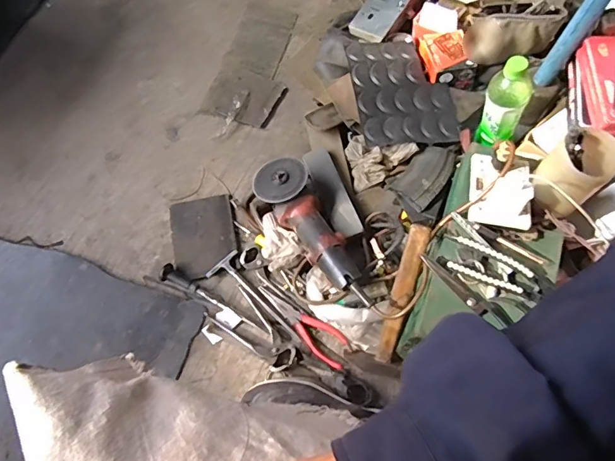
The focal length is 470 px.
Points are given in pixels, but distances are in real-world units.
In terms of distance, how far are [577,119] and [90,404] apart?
74.3 cm

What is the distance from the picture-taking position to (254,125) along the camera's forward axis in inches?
35.25

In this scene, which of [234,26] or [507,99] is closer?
[507,99]

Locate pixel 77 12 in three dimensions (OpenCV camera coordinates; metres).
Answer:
(-0.469, -0.445, 0.953)

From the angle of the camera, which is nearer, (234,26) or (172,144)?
(172,144)

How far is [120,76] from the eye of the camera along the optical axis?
2.997 ft

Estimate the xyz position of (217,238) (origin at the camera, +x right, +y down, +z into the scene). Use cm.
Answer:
(-15.3, 1.3, 79.5)

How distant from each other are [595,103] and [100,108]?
0.83 meters

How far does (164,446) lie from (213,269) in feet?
1.48

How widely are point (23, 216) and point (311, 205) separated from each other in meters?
0.49

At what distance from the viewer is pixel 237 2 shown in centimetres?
100.5

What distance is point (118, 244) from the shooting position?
0.79m

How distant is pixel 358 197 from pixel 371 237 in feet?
0.29

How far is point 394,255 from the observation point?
758 millimetres

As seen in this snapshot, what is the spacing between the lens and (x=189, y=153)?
0.87 m

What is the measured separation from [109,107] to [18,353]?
1.504ft

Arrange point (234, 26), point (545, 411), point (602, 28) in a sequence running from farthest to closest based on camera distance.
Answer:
point (234, 26), point (602, 28), point (545, 411)

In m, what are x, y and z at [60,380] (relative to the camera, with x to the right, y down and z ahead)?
(-0.201, 0.122, 0.380)

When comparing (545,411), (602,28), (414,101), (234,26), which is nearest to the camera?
(545,411)

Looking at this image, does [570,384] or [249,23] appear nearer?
[570,384]

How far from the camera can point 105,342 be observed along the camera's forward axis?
73.6 centimetres

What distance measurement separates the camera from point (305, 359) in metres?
0.73

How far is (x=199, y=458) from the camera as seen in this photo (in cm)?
33.0
